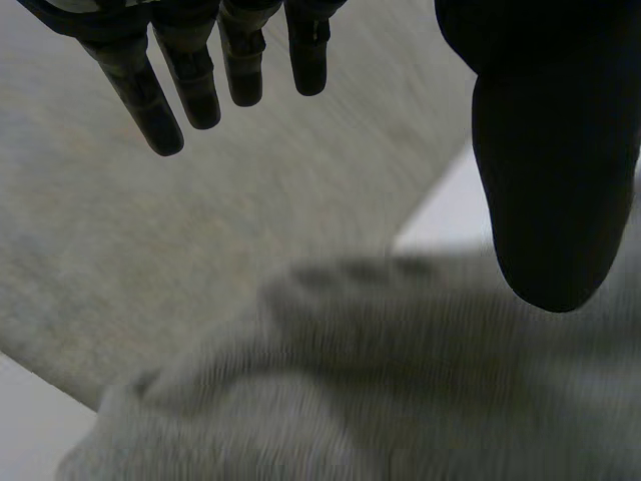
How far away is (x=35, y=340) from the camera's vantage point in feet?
1.66

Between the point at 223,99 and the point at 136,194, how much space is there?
17.9 cm

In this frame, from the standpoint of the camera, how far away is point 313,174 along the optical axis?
600mm

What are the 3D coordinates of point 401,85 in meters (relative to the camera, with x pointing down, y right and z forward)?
(-0.256, 0.129, 0.634)

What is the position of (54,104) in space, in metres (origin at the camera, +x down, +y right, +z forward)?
(-0.179, -0.342, 0.499)

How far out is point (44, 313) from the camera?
0.51m

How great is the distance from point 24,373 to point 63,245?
16.7 centimetres

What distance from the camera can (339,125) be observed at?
0.61m

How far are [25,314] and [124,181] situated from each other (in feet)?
0.69

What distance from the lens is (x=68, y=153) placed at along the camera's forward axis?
506 millimetres

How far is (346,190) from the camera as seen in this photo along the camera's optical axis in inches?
24.25

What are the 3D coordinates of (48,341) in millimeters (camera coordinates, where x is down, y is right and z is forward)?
(128, -357, 510)

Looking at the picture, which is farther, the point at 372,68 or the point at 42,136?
the point at 372,68

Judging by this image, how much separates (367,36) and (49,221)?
1.733ft

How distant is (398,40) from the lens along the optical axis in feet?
2.06

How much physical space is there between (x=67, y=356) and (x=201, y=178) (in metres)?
0.30

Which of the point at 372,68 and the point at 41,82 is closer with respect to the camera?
the point at 41,82

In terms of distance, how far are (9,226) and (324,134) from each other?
17.23 inches

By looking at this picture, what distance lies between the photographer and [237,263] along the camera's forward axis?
1.884ft

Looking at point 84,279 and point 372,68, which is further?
point 372,68

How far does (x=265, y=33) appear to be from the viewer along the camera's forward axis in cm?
56.9
